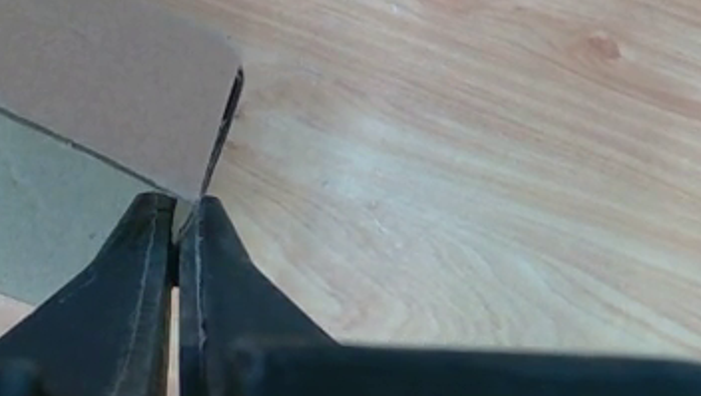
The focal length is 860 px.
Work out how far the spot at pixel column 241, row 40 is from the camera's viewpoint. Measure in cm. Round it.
The camera is 23 centimeters from the spot at pixel column 241, row 40.

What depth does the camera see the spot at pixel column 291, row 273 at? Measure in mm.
About 244 millimeters.

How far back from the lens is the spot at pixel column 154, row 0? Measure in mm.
229 millimeters, roughly.

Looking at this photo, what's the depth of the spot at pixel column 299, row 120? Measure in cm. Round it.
It's about 24 centimeters away.

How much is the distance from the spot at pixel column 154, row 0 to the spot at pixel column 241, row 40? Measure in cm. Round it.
That's roughly 3 centimeters.

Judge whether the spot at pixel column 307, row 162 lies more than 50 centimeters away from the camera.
No

